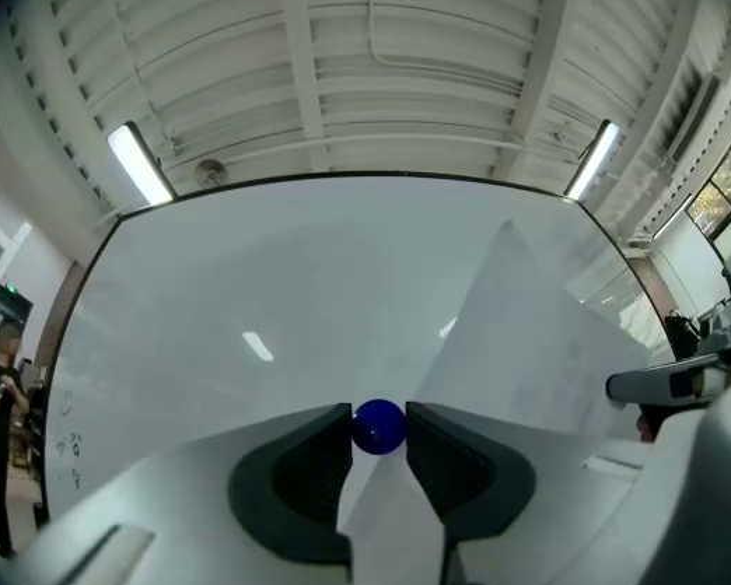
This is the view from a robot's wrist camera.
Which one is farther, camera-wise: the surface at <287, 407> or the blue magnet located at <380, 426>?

surface at <287, 407>

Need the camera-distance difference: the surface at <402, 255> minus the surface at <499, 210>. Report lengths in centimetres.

-7.8

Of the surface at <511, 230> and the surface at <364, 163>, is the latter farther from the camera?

Yes.

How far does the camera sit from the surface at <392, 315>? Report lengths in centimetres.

19.4

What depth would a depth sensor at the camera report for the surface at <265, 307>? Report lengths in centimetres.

19.4

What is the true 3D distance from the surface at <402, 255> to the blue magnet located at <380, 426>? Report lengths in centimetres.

18.6

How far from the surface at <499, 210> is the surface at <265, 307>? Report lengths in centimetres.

38.1

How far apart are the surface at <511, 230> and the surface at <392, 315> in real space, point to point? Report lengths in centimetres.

25.6

